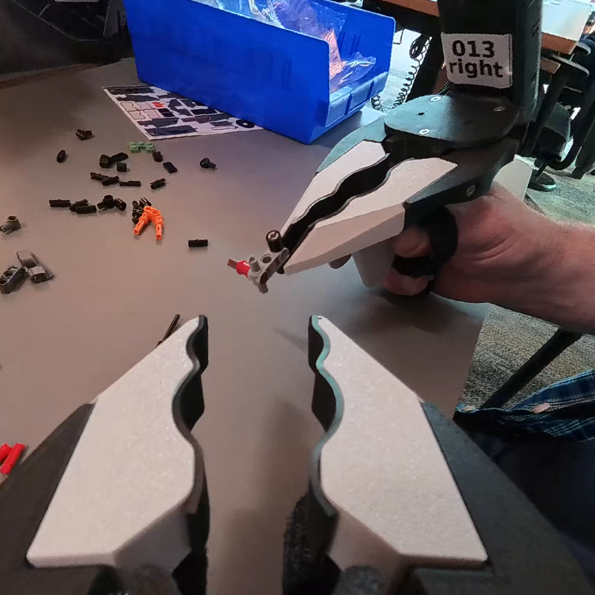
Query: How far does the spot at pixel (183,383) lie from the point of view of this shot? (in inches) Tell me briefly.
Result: The range from the camera to the spot at pixel (183,383) is 3.7 in.
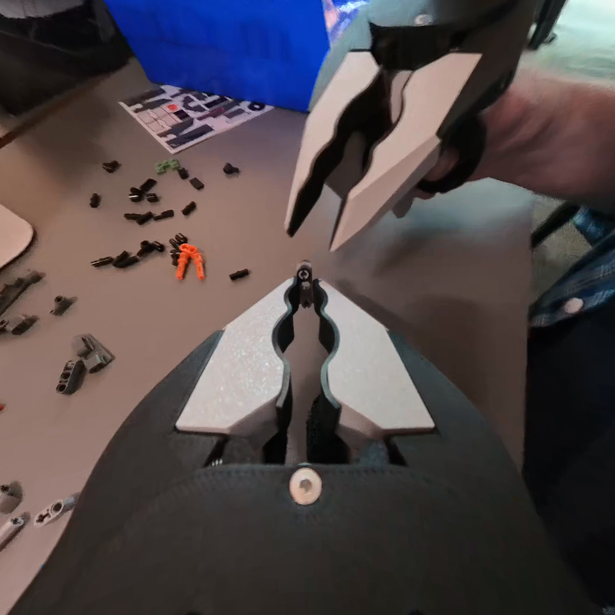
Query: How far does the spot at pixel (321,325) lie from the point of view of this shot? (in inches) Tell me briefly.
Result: The range from the camera to the spot at pixel (321,325) is 4.2 in.
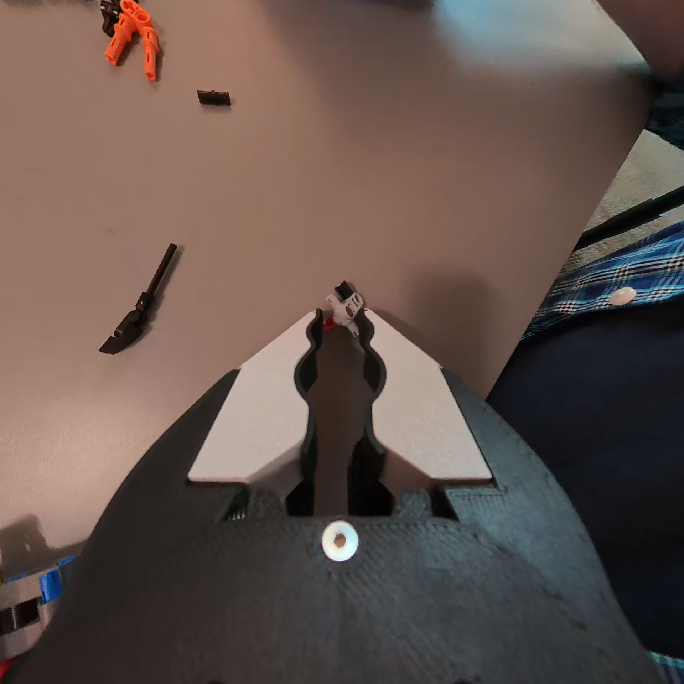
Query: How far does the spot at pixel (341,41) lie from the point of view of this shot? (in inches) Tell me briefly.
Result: The range from the camera to the spot at pixel (341,41) is 7.1 in.
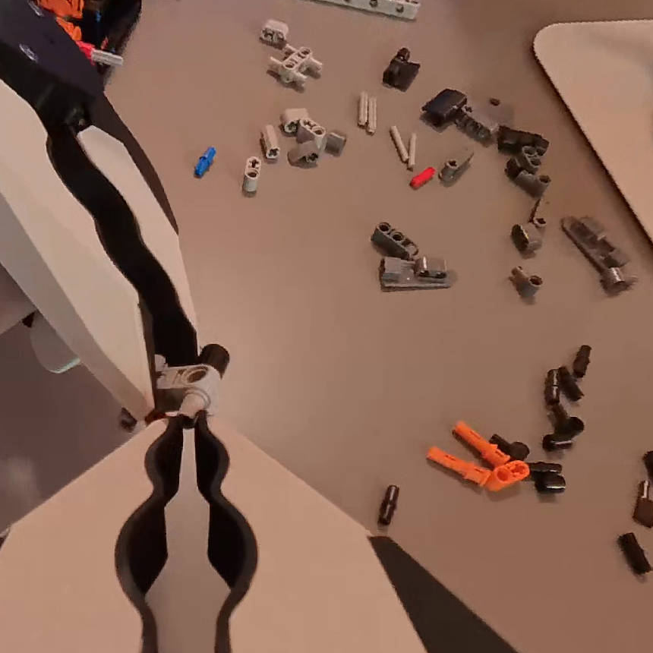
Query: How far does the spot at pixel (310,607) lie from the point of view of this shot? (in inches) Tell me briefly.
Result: The range from the camera to the spot at pixel (310,607) is 3.0 in.
